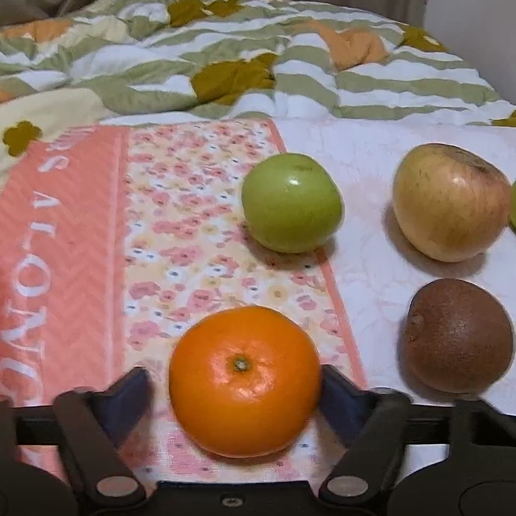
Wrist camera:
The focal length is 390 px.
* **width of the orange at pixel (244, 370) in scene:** 5.4 centimetres
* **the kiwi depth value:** 14.6 centimetres
